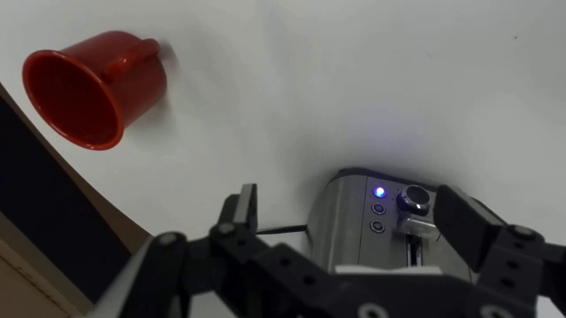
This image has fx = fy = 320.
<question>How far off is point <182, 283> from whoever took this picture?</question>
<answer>0.096 meters</answer>
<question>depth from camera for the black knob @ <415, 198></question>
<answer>0.251 meters</answer>
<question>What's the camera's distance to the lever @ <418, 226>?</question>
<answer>0.234 meters</answer>
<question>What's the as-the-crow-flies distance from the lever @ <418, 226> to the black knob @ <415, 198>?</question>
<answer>0.026 meters</answer>
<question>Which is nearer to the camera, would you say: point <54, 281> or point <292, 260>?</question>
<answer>point <292, 260></answer>
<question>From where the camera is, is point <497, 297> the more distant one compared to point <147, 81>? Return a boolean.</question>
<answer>false</answer>
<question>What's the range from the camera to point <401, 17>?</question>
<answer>0.231 meters</answer>
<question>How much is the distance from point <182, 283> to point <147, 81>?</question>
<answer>0.250 meters</answer>
